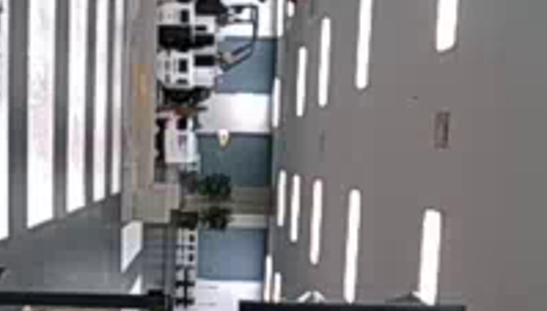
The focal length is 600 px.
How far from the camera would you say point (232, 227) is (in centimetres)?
973.7

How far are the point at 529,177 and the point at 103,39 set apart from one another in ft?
12.003

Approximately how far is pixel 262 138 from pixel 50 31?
6.731 m

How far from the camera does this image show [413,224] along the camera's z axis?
5046 mm

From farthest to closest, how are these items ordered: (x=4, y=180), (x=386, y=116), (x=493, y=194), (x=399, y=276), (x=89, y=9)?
(x=386, y=116) → (x=399, y=276) → (x=89, y=9) → (x=493, y=194) → (x=4, y=180)

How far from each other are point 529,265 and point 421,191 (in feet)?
5.485

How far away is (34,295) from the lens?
236.6 cm

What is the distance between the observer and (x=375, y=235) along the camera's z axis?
611.0 centimetres

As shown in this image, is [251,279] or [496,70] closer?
[496,70]

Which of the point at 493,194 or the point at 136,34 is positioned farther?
the point at 136,34

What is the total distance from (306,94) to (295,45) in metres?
0.891

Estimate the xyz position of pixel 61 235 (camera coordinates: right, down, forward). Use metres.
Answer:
(-1.490, 0.556, 3.991)

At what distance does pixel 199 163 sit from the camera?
10299 mm

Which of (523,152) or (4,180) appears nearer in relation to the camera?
(4,180)

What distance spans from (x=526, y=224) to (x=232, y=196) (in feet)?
23.513

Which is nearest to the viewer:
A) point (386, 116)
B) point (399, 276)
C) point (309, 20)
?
point (399, 276)

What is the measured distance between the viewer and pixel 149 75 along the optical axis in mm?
7695

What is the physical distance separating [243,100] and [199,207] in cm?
195.7

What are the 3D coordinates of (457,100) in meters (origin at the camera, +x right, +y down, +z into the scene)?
(1.231, -0.363, 4.437)

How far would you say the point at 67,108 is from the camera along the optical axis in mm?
4099

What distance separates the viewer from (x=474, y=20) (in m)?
4.258

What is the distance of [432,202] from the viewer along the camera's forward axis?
4703 millimetres

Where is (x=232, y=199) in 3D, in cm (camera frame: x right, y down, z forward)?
(-73.5, 76.0, 1022.6)
